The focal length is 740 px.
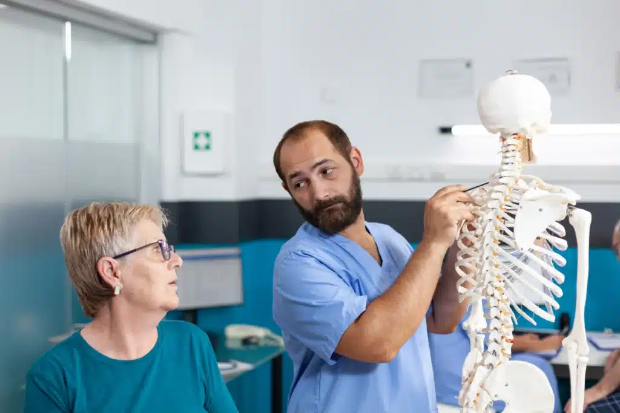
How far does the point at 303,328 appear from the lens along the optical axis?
144 cm

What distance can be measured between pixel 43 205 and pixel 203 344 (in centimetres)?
158

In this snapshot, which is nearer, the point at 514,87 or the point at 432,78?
the point at 514,87

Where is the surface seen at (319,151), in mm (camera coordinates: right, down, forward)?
(19, -114, 1535)

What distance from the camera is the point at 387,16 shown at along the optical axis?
153 inches

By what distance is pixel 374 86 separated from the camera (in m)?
3.91

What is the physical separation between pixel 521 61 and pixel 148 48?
6.03ft

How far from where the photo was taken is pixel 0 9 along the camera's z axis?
2607 millimetres

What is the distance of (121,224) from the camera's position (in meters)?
1.49

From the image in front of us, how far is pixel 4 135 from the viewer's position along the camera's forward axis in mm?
2660

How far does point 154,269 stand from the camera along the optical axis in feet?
4.90

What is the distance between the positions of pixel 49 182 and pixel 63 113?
0.30 metres

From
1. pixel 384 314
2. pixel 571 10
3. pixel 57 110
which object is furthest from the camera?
pixel 571 10

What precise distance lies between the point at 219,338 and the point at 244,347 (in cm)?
17

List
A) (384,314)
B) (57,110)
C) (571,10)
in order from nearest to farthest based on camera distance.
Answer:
(384,314), (57,110), (571,10)

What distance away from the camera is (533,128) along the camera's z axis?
1424mm

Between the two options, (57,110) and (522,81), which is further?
(57,110)

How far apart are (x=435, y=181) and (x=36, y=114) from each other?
1950 millimetres

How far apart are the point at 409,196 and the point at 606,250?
3.22 ft

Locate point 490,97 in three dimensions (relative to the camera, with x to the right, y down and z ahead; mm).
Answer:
(344, -209, 1414)

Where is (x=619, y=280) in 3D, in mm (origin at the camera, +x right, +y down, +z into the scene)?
(1470, 351, 3518)

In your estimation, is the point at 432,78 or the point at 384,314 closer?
the point at 384,314

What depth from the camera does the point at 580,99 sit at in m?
3.63
